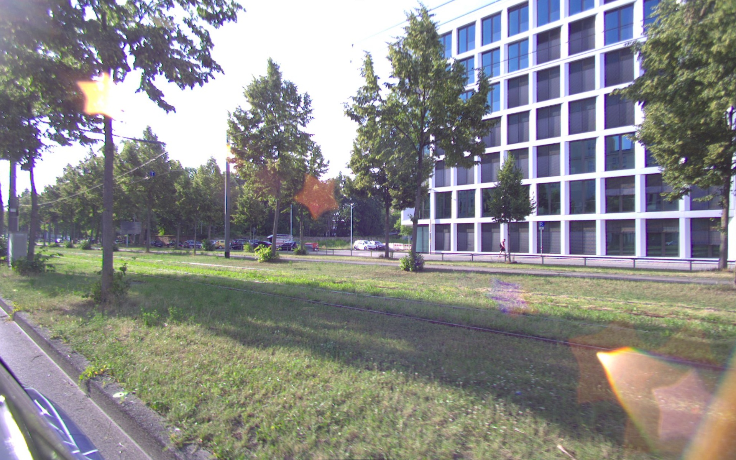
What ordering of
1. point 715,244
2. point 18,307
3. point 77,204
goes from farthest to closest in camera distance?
point 77,204 → point 715,244 → point 18,307

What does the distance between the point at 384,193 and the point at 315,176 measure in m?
8.12

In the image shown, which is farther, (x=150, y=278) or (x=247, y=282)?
(x=150, y=278)

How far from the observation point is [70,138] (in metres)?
15.1

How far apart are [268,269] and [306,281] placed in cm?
660

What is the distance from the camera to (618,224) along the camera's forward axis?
31.1 metres

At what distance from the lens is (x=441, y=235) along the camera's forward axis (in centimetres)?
4177

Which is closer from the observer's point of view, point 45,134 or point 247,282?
point 247,282

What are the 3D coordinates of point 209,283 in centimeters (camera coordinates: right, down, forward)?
(-492, 173, 1233)

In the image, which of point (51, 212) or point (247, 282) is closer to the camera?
point (247, 282)

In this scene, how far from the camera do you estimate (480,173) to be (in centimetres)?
3892

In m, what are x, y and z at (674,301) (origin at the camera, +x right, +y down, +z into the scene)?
(6.84, 1.56, 8.38)

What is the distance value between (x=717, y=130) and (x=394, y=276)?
16.8 m

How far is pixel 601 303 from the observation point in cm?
821

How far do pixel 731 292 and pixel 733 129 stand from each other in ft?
40.1

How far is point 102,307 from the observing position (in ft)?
27.3

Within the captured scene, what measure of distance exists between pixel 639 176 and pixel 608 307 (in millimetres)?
28400

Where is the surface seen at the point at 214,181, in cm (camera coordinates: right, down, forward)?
(-1939, -603, 5035)

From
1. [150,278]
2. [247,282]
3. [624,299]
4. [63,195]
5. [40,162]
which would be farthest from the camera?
[63,195]

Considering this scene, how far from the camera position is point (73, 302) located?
313 inches

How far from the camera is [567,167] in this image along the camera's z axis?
1321 inches

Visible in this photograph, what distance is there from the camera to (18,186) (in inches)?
717

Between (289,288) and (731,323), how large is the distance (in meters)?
9.30
